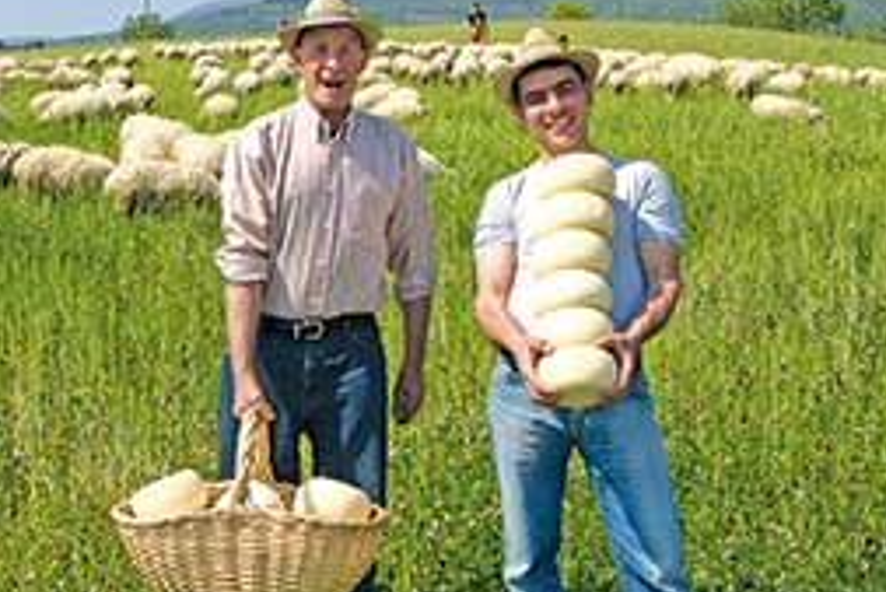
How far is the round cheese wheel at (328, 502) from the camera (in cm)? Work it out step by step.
Endpoints: (295, 493), (373, 508)
Actual span ~ 22.7 cm
Apparent span = sqrt((373 - 295)**2 + (508 - 493)**2) = 79 px
Focal length ~ 1490 px
Distance from the camera = focal length * actual span / apparent span = 1490 * 22.7 / 79 = 428.1 cm
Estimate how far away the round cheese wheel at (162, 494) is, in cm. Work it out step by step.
Endpoints: (128, 512), (208, 484)
Actual span ~ 24.9 cm
Apparent span = sqrt((208 - 128)**2 + (512 - 484)**2) = 85 px
Distance from the camera = focal length * actual span / apparent span = 1490 * 24.9 / 85 = 436.5 cm
